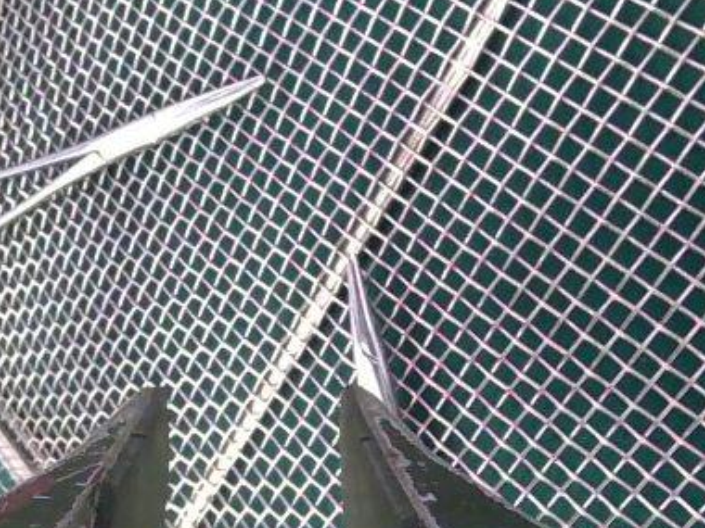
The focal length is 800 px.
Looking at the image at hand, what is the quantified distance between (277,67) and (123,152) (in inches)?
2.22

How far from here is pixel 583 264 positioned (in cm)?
16.4

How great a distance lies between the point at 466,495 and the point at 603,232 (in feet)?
0.274

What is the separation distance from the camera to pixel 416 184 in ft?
0.592

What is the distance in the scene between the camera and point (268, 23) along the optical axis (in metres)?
0.200

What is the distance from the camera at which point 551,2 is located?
0.166 m

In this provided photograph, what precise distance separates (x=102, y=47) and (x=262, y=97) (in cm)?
6.1

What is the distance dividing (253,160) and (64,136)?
7.4 cm

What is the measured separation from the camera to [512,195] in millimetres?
170

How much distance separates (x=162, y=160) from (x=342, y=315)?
0.234 ft

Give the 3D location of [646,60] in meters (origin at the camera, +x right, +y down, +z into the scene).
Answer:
(0.054, -0.038, 0.155)

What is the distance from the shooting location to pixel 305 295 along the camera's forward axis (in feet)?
0.649

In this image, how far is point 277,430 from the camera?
8.05 inches

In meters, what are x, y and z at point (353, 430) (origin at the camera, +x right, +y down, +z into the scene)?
(0.000, 0.025, 0.121)

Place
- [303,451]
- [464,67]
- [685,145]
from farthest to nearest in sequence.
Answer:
[303,451] → [464,67] → [685,145]

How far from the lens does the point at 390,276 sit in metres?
0.185

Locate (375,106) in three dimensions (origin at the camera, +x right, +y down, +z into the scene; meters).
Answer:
(0.005, -0.036, 0.185)

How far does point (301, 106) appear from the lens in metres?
0.196

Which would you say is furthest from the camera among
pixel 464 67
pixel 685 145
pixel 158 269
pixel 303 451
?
pixel 158 269

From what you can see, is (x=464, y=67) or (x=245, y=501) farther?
(x=245, y=501)

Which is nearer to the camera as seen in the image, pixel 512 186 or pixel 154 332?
pixel 512 186

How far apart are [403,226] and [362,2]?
0.052 m

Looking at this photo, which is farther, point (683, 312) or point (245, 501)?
point (245, 501)
